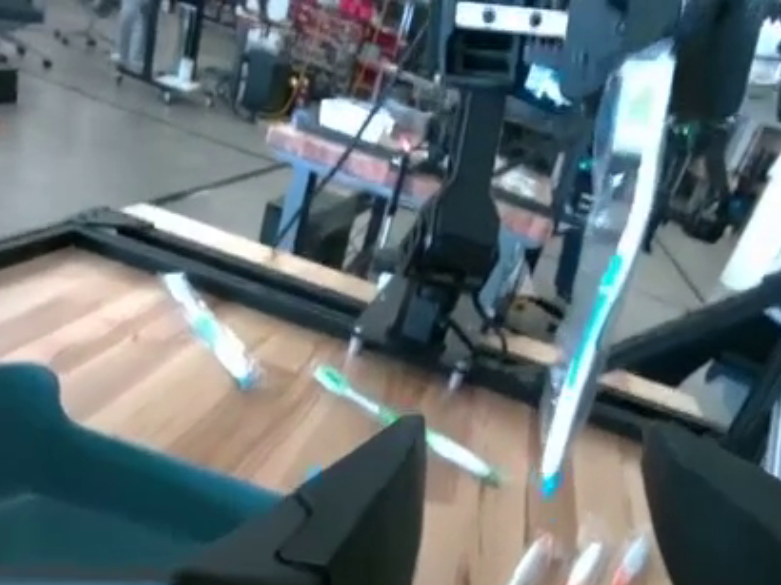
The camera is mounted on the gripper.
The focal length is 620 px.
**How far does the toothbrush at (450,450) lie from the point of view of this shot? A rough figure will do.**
21 inches

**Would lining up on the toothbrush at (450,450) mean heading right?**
No

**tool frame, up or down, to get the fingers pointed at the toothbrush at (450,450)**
Down

